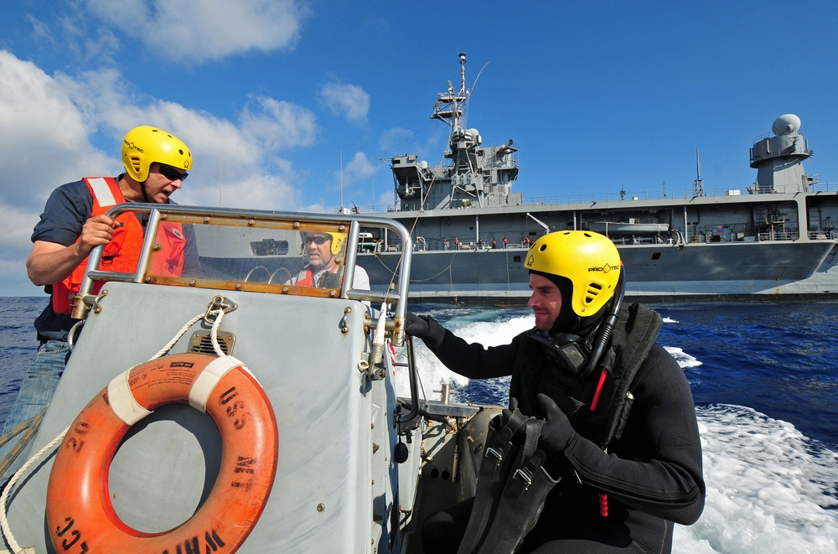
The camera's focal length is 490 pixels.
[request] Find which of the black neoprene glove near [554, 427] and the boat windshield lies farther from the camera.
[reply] the boat windshield
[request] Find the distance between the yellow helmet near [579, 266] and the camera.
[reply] about 1.53 metres
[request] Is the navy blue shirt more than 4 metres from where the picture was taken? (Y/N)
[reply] N
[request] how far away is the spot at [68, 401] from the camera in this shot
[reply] about 1.31 metres
